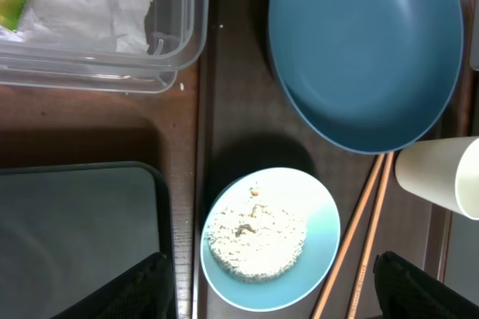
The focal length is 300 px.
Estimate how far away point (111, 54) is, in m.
0.205
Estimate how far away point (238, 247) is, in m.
0.263
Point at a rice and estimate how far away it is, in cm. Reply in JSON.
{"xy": [256, 232], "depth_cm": 26.8}
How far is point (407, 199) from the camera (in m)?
0.346
